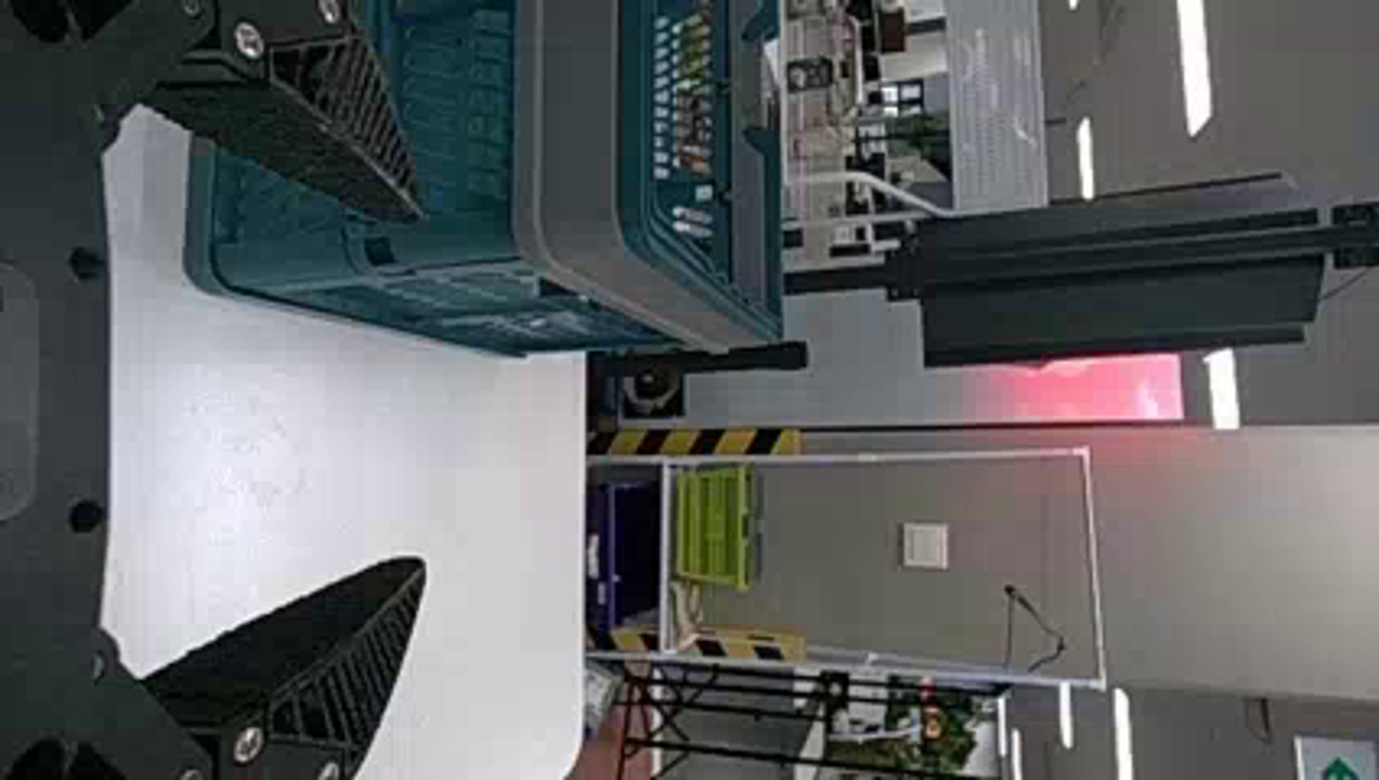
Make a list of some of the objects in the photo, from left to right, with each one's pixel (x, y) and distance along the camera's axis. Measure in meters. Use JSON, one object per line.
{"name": "teal plastic crate", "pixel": [463, 274], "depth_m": 0.379}
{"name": "green plastic crate", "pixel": [557, 219], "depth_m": 0.291}
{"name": "green plastic crate", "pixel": [713, 508], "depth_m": 1.965}

